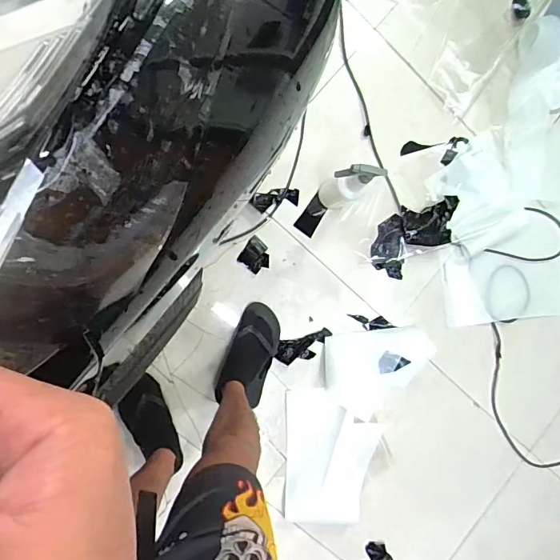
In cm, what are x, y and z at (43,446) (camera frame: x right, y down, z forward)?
(-7.3, 5.1, 13.9)

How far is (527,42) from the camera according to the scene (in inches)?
51.86

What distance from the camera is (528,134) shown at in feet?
4.636

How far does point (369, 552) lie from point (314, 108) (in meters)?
1.250

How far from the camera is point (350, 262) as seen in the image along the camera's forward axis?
128.2cm

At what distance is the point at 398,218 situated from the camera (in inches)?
50.42

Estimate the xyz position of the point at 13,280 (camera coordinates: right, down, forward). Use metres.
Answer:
(-0.112, 0.000, 0.190)

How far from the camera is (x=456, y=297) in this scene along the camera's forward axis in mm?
1377

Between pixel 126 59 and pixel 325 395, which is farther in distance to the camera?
pixel 325 395

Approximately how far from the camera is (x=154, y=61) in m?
0.213

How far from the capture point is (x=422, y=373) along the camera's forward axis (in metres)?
1.316

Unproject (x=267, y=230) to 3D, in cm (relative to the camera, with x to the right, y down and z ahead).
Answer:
(-3.4, -13.3, 122.4)

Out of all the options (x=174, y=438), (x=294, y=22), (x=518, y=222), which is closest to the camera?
(x=294, y=22)

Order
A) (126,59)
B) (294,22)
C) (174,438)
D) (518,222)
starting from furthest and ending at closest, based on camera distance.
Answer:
1. (518,222)
2. (174,438)
3. (294,22)
4. (126,59)

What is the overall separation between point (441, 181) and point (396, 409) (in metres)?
0.670

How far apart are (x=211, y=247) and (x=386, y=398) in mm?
651

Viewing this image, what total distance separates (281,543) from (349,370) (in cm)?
51.0

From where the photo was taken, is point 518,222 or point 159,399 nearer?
point 159,399

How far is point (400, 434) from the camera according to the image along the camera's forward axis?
1306 millimetres

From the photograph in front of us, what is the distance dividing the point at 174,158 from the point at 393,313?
1.138 metres

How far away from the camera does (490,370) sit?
1.342 m

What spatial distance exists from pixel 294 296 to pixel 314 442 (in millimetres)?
410
